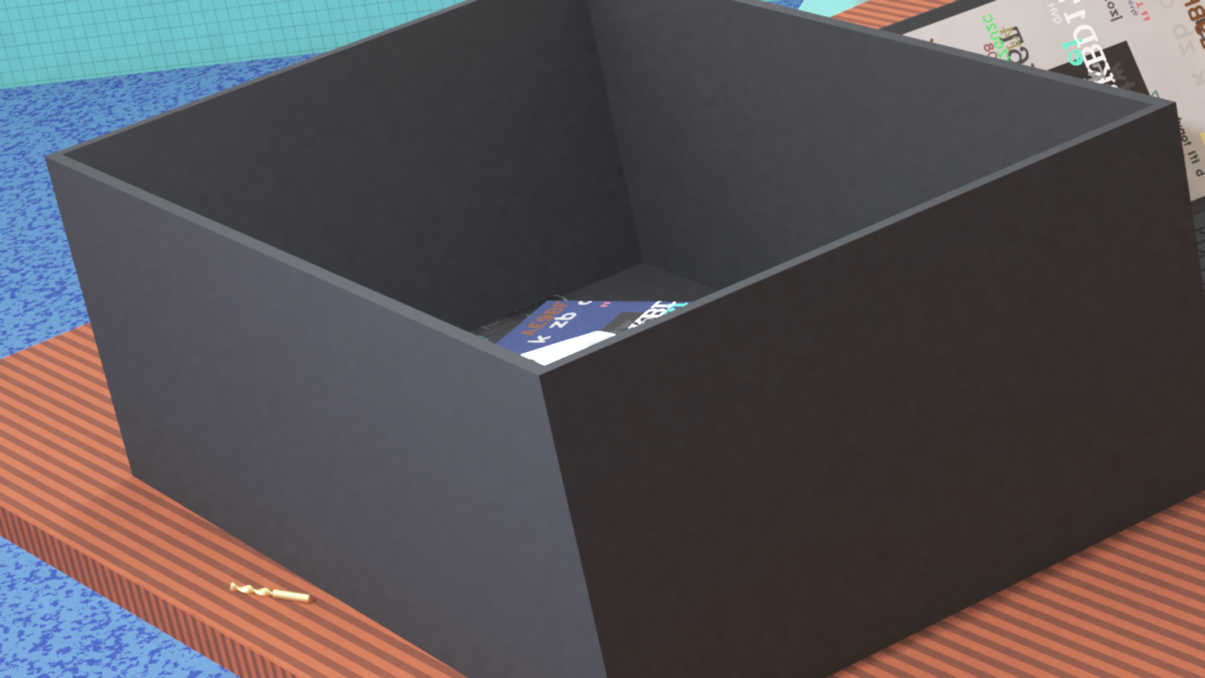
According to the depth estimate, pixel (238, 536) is 2.11 m from the camera.
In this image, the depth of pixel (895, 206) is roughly 2.10 m.
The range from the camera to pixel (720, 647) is 1.76 m.
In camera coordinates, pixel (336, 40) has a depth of 5.35 m.
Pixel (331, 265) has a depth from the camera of 2.28 m.
